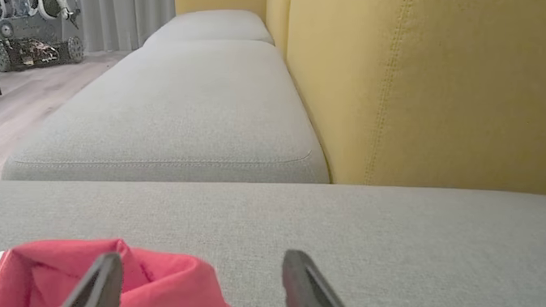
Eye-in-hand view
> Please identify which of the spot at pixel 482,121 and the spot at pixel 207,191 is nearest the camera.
I'd say the spot at pixel 207,191.
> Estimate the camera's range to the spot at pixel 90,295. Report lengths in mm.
84 millimetres, roughly.
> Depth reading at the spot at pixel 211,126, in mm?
Roughly 690 millimetres from the viewpoint.
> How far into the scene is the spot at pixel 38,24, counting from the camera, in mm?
3032 millimetres from the camera.
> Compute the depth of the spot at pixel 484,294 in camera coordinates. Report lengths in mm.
304 millimetres or so.
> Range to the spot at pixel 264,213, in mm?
It's roughly 393 millimetres from the lens.
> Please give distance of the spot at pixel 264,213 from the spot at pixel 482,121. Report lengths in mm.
Estimated: 323 millimetres.
